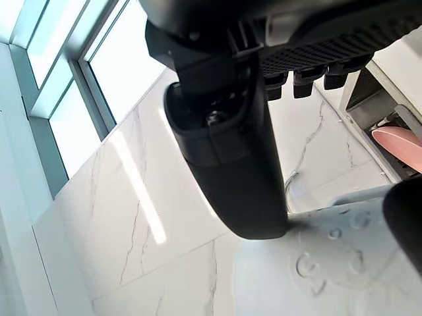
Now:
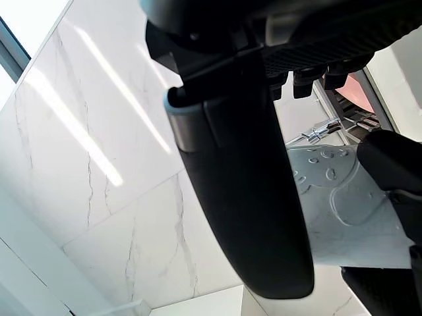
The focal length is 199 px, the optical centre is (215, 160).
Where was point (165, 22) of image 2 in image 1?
on the gripper
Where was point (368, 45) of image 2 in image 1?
on the gripper
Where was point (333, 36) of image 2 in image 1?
on the gripper
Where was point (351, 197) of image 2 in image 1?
moved
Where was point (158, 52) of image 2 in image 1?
on the gripper
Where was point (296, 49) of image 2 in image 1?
on the gripper
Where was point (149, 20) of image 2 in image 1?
on the gripper
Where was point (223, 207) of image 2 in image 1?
on the gripper
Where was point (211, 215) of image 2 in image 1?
on the gripper
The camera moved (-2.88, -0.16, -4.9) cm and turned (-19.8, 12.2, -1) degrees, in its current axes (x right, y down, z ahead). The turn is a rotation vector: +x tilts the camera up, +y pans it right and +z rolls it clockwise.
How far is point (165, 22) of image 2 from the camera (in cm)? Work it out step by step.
Same point in image 1: it moves with the camera, so can't triangulate
Estimated depth ≈ 4.2 cm
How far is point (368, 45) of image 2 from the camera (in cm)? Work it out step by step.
Same point in image 1: it moves with the camera, so can't triangulate
Estimated depth ≈ 5.8 cm
